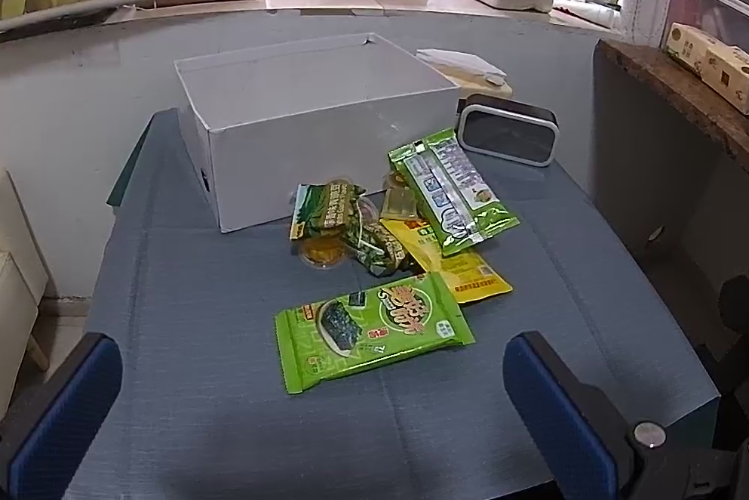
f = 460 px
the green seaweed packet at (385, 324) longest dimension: 15 centimeters.
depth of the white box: 42 centimeters.
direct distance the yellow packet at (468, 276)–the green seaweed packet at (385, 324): 10 centimeters.
